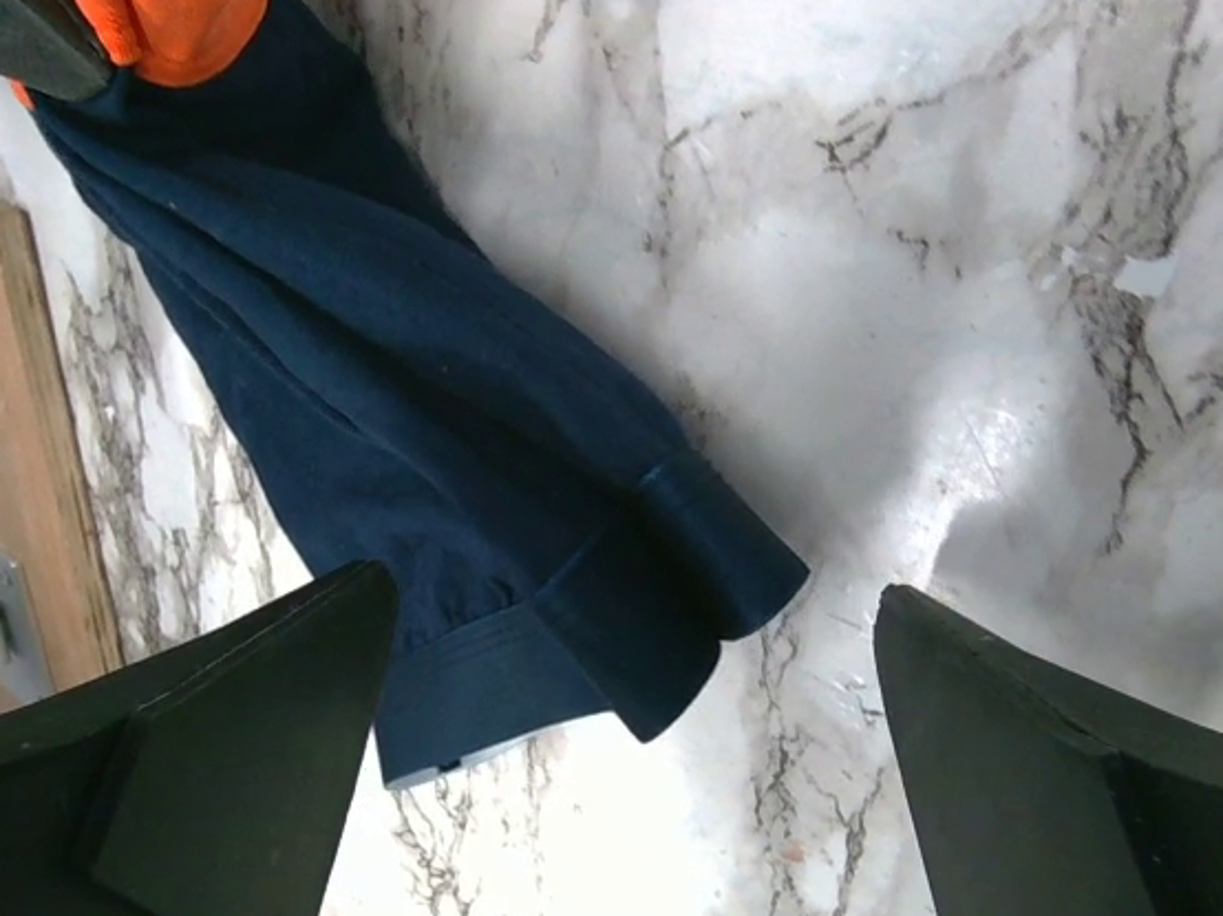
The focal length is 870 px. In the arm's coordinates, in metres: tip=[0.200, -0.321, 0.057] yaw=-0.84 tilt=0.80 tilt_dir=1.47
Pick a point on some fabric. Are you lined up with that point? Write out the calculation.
Fabric: at (429, 424)
Where the gripper would land if lowered vertically: (680, 567)
Gap right in the picture ≈ -0.043 m
Gap up in the picture ≈ 0.027 m
Picture right, in the arm's axes = (cos(yaw), sin(yaw)) = (cos(-0.84), sin(-0.84)) = (0.667, -0.745)
Picture up, in the arm's axes = (-sin(yaw), cos(yaw)) = (0.745, 0.667)
Move = gap right × picture right + gap up × picture up = -0.043 × (0.667, -0.745) + 0.027 × (0.745, 0.667) = (-0.009, 0.050) m
Goal = tip + move = (0.200, -0.321) + (-0.009, 0.050) = (0.191, -0.271) m
Length of the move = √((-0.009)² + 0.050²) = 0.051 m
Lined up (within 0.02 m)? 0.051 ≥ 0.02, so no
